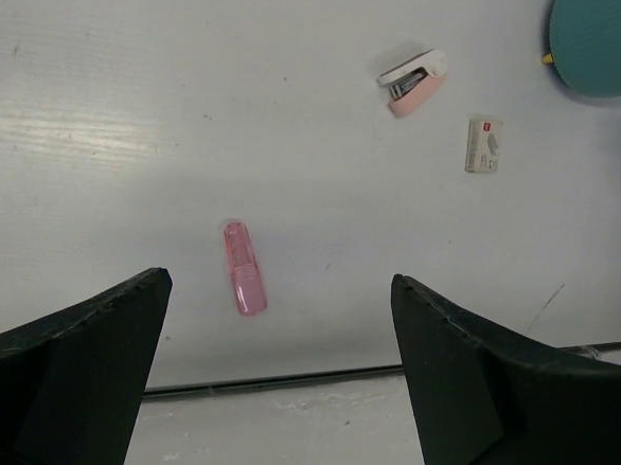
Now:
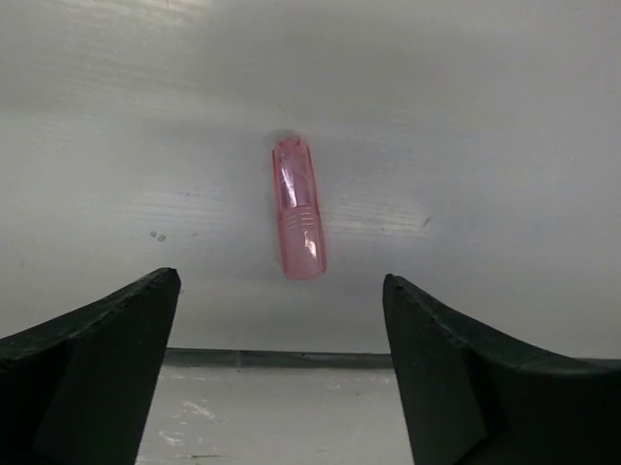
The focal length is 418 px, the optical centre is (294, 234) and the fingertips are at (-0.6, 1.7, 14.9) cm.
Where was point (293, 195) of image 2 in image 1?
[240, 257]
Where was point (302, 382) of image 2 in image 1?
[262, 404]
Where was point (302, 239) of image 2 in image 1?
[249, 285]
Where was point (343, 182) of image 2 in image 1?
[270, 248]
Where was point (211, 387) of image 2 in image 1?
[193, 418]
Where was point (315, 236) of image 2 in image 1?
[257, 284]
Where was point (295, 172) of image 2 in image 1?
[240, 242]
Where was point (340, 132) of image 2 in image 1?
[264, 217]
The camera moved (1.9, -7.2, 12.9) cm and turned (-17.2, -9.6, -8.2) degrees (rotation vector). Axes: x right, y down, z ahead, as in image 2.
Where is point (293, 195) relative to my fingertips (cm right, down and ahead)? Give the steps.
In image 1: (240, 257)
Lens distortion: small
Corrected for the turn = (240, 257) rotated by (17.2, 9.6, 8.2) degrees = (316, 127)
Shift in y = 127 − 195 = -68 px
Pixels from centre = 127 − 234 = -107 px
Depth = (focal length × move down − pixels from centre × move ahead) / shift = (418 × (-7.2) − (-107) × 12.9) / (-68) = (-3009.6 − (-1380.3)) / (-68) = -1629.3 / (-68) = 24.0 cm
Right of the camera = (x − centre x) × depth / focal length = (293 − 294) × 24.0 / 418 = -0.1 cm
Down from the camera = (y − centre y) × depth / focal length = (195 − 234) × 24.0 / 418 = -2.2 cm
Offset = (right, down, depth) − fingertips = (-0.1, -2.2, 24.0) − (-0.6, 1.7, 14.9) = (0.5, -3.9, 9.1) cm
Between the fingers? no
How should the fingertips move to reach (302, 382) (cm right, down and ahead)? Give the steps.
In image 1: (262, 404)
Lens distortion: small
Corrected for the turn = (262, 404) rotated by (17.2, 9.6, 8.2) degrees = (319, 269)
Shift in y = 269 − 382 = -113 px
Pixels from centre = 269 − 234 = 35 px
Depth = (focal length × move down − pixels from centre × move ahead) / shift = (418 × (-7.2) − 35 × 12.9) / (-113) = (-3009.6 − 451.5) / (-113) = -3461.1 / (-113) = 30.6 cm
Right of the camera = (x − centre x) × depth / focal length = (302 − 294) × 30.6 / 418 = 0.6 cm
Down from the camera = (y − centre y) × depth / focal length = (382 − 234) × 30.6 / 418 = 10.8 cm
Offset = (right, down, depth) − fingertips = (0.6, 10.8, 30.6) − (-0.6, 1.7, 14.9) = (1.2, 9.1, 15.7) cm
Between the fingers? no
